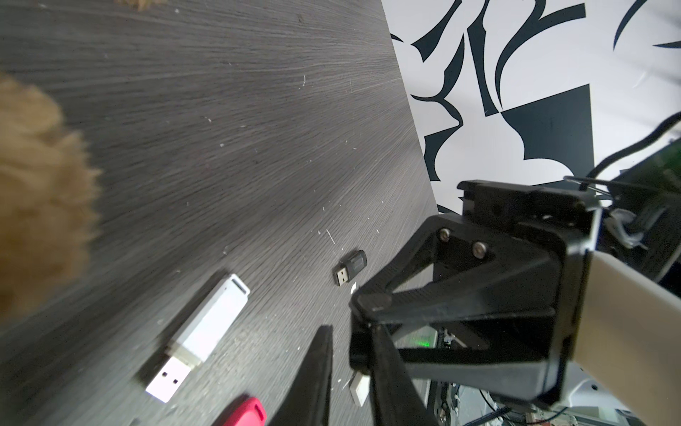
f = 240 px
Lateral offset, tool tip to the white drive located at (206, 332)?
left 7 cm

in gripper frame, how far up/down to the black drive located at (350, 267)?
down 7 cm

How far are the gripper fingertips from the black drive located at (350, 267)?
13 cm

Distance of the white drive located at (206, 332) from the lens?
12 cm

